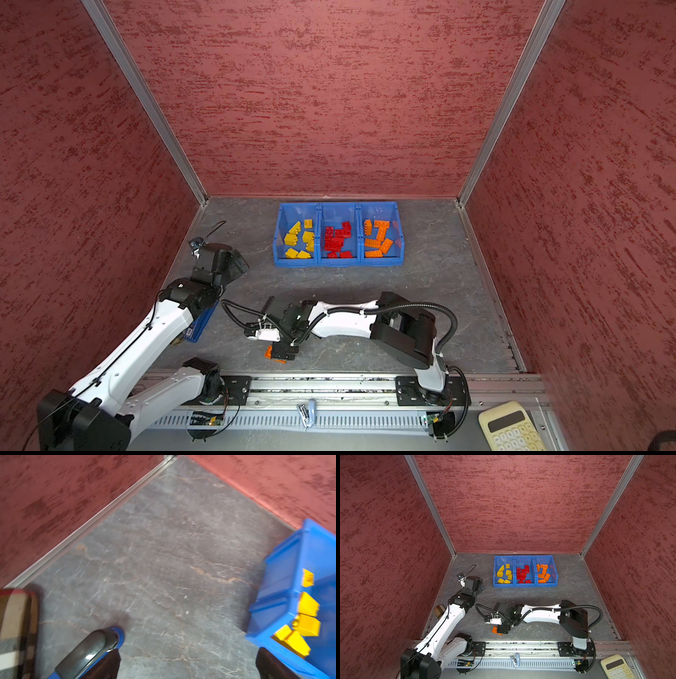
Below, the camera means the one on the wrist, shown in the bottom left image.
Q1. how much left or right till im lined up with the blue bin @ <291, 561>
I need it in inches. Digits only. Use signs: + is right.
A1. 7.6

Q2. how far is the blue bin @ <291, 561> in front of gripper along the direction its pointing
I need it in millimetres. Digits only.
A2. 176

